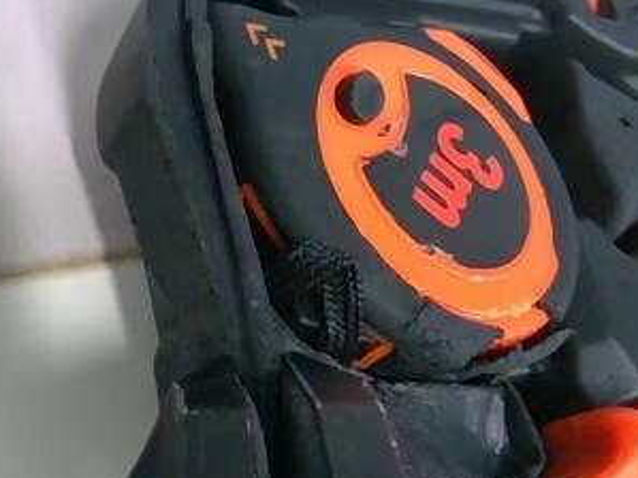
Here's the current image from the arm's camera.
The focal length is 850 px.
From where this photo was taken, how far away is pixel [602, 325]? Around 132 mm.
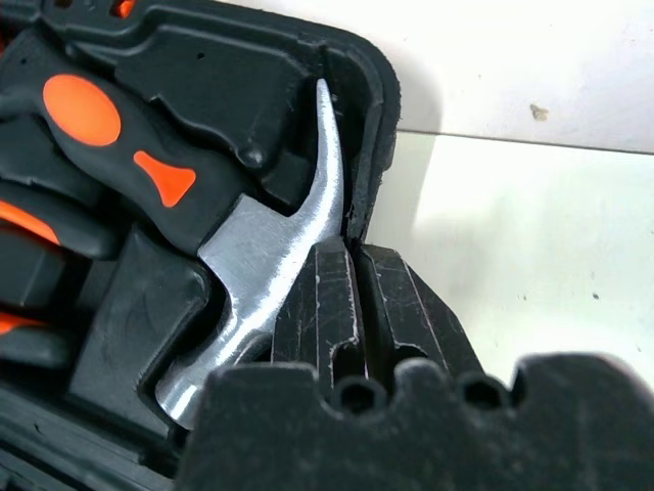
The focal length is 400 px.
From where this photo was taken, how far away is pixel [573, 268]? Around 132 mm.
